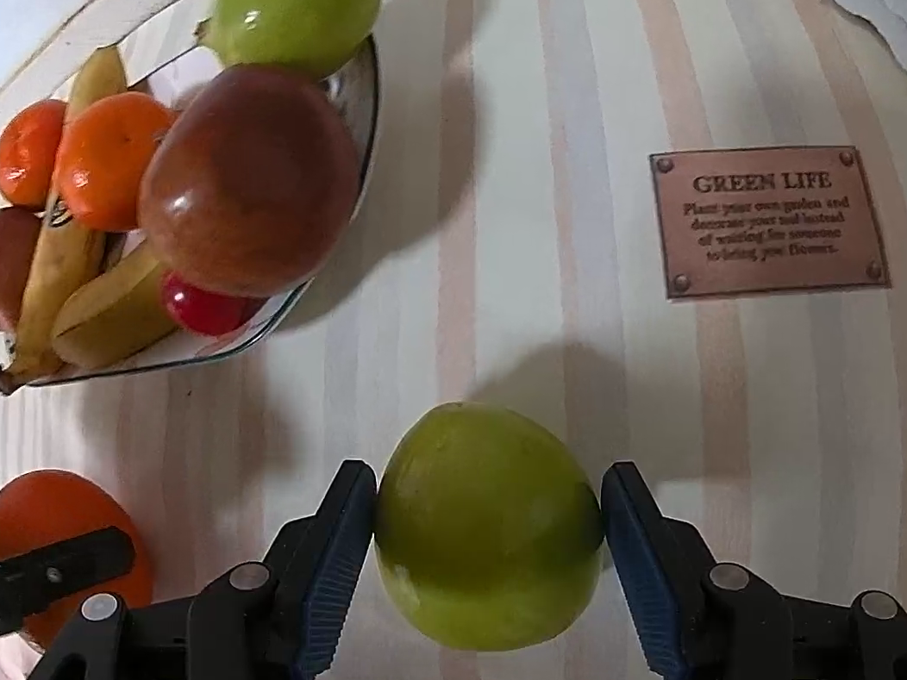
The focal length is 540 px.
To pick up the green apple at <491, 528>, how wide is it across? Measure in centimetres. 5.1
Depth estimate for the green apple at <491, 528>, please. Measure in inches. 4.0
